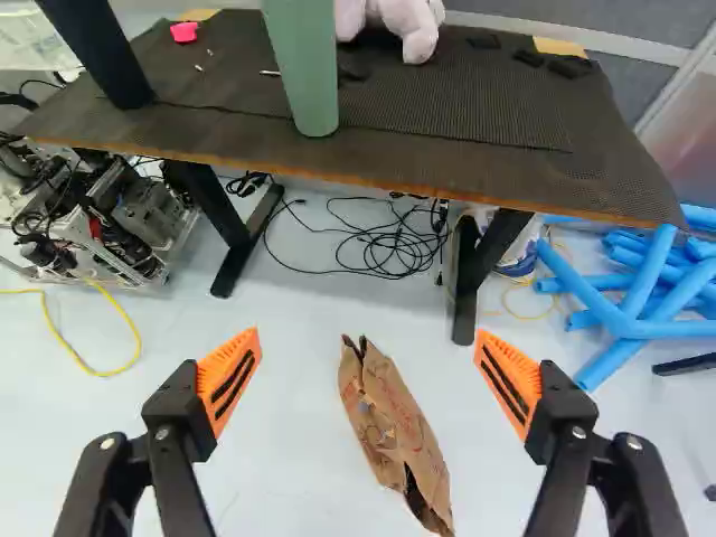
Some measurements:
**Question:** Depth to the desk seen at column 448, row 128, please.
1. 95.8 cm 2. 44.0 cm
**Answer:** 2

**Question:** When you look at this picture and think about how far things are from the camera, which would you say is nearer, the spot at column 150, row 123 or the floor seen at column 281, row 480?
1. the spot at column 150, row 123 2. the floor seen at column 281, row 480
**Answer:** 1

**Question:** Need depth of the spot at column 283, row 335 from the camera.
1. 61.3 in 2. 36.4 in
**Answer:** 2

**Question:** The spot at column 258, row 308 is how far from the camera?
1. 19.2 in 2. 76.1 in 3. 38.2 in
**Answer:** 3

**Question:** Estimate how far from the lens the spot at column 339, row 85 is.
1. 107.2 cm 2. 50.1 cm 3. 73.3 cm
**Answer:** 2

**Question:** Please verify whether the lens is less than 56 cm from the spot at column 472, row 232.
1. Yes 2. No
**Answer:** 2

